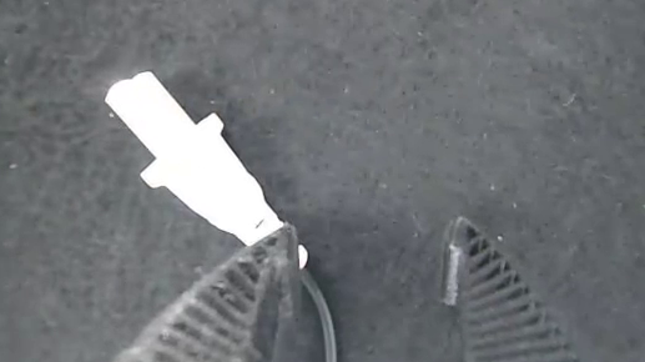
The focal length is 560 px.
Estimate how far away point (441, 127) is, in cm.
13.3
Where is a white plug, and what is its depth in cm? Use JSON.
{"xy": [196, 165], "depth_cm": 12.2}
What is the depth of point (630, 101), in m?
0.136
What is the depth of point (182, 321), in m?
0.095
